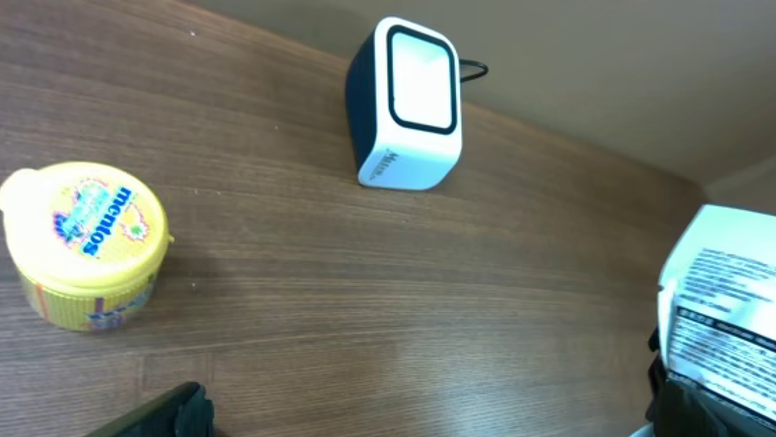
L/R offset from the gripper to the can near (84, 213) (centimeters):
14.0 left
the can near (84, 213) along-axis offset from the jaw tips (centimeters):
9.4
